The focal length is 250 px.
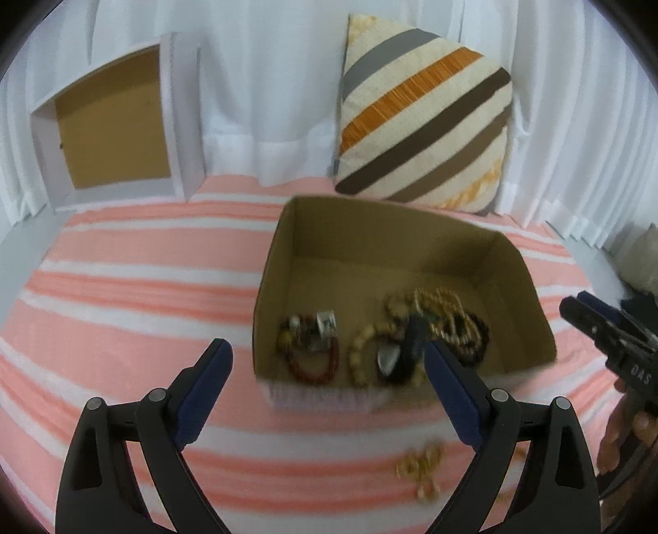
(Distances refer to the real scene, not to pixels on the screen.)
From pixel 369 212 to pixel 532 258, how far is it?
17.28 inches

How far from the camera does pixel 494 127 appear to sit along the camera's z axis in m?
0.37

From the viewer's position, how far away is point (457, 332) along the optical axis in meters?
0.25

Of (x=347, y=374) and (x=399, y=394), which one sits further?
(x=347, y=374)

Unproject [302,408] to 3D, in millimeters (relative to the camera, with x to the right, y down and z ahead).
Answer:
(-20, 114, 188)

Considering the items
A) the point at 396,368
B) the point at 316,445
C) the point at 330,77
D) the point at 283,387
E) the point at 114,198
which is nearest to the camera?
the point at 283,387

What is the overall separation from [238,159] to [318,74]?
0.754ft

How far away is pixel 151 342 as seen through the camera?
0.21 m

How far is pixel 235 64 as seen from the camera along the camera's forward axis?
1.047ft

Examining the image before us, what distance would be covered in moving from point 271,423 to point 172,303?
0.571ft

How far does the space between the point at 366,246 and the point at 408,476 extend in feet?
0.85

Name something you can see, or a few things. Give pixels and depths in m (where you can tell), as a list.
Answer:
- white-framed box [111,123]
- gold bead necklace [442,306]
- striped cushion [424,123]: 0.364 m
- wooden bead bracelet [364,349]
- metal cage pendant [327,325]: 0.228 m
- red bead bracelet [313,368]

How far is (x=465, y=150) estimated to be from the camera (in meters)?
0.39

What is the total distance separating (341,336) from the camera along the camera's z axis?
0.26 m

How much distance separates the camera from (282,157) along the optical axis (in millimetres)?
422

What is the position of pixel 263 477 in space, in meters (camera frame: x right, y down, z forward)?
(-0.051, 0.167, 0.149)

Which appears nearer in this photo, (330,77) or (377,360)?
(377,360)

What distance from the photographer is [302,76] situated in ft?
1.09
